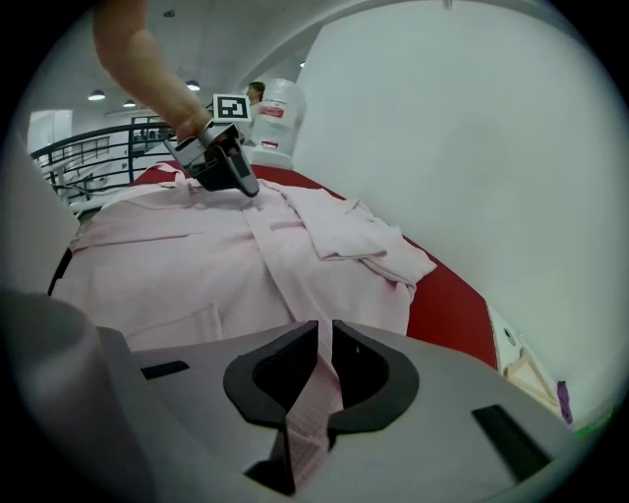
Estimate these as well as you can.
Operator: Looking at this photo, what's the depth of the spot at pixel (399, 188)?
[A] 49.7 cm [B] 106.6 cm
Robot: [A]
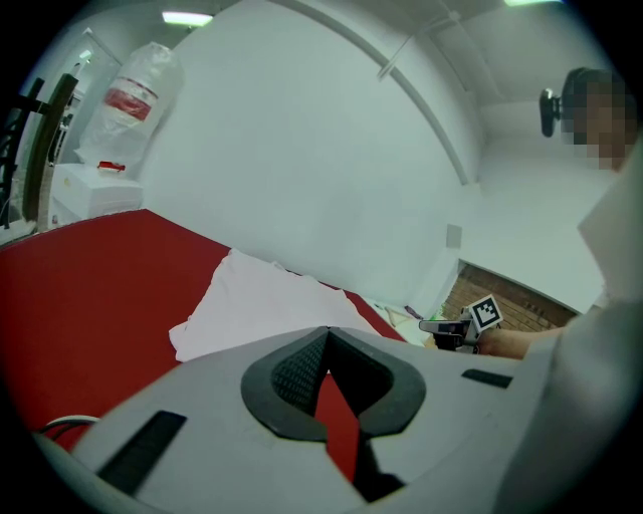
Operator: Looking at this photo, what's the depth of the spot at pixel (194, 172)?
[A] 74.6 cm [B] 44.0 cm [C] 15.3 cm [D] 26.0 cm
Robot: [B]
